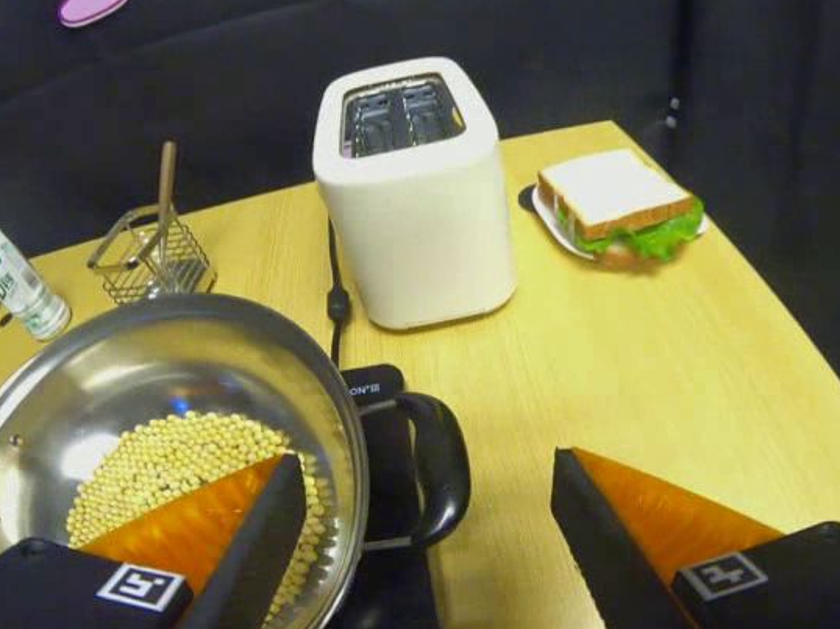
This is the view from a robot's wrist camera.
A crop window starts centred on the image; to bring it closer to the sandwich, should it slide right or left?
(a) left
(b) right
b
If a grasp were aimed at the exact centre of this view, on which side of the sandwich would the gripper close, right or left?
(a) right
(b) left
b
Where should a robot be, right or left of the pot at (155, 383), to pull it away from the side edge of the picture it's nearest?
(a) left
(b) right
b
